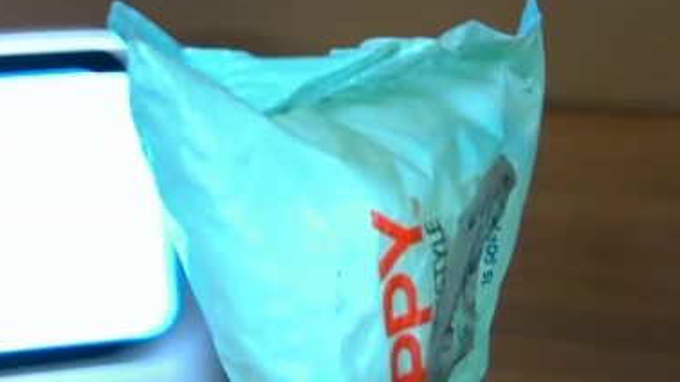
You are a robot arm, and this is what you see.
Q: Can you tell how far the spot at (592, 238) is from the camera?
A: The depth is 25.5 centimeters.
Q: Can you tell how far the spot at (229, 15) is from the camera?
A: The depth is 22.9 centimeters.
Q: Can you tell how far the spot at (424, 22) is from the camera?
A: The depth is 23.0 centimeters.
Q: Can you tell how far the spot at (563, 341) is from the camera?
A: The depth is 23.5 centimeters.
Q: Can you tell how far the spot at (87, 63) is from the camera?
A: The depth is 16.9 centimeters.
